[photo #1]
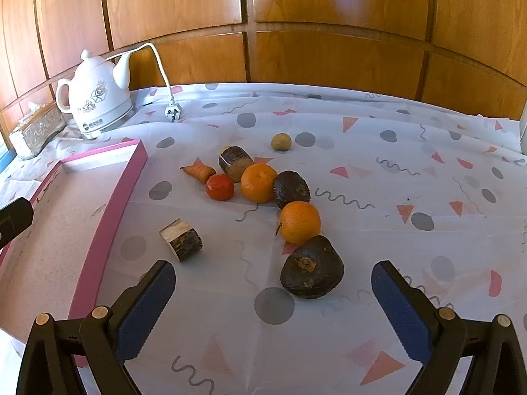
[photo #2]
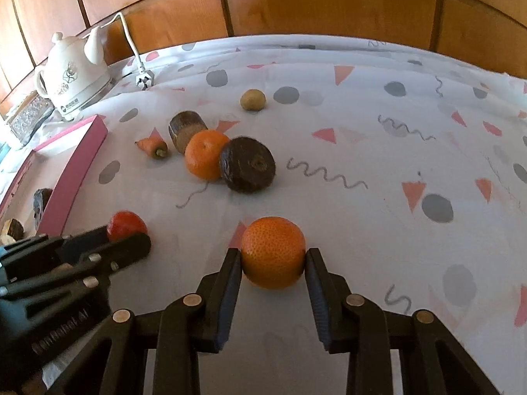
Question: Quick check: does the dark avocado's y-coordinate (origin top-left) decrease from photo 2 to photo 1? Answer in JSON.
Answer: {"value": "no"}

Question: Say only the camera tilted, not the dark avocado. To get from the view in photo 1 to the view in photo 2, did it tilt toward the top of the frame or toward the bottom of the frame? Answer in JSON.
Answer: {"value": "toward the bottom of the frame"}

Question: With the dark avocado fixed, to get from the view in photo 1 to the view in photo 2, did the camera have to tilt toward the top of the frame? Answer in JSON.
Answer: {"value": "no"}

